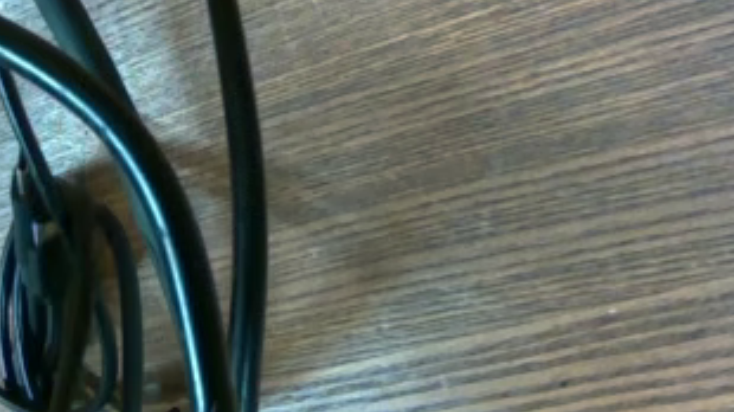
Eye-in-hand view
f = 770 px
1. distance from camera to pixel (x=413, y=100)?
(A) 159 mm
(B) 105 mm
A
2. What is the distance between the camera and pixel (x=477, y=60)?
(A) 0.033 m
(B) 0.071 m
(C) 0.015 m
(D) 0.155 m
D
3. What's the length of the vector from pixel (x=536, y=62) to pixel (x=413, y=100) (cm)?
2.4 cm
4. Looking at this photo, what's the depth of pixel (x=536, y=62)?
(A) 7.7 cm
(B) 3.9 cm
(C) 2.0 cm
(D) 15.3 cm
D
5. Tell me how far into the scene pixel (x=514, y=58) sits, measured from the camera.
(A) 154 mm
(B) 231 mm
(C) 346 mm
A
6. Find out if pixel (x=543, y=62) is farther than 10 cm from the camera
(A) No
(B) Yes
B
